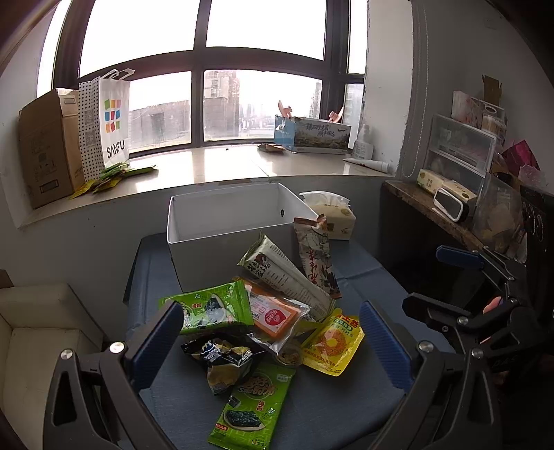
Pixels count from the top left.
Distance of the open white box near x=225, y=222 from the lens (cm)? Answer: Depth: 56.5 centimeters.
Quick sanity check: point x=193, y=307 more than 12 centimeters out from the camera? Answer: yep
How far from the camera would you say the green seaweed packet near x=253, y=405 is (cm)? Answer: It's about 22.0 centimeters away.
Nearer to camera: point x=401, y=84, or the blue table near x=364, y=277? Answer: The nearer one is the blue table near x=364, y=277.
In terms of depth, which comes first from the camera: point x=382, y=347 or the black crumpled packet near x=222, y=357? Answer: Pretty sure it's point x=382, y=347.
What's the range from the camera to point x=256, y=160 (cm)? Answer: Approximately 73.3 centimeters.
Camera distance of point x=361, y=158 (cm)? Answer: Maybe 85.4 centimeters.
How far away from the viewer does point x=190, y=258 sit (cm)? Answer: 35.0 centimeters or so.
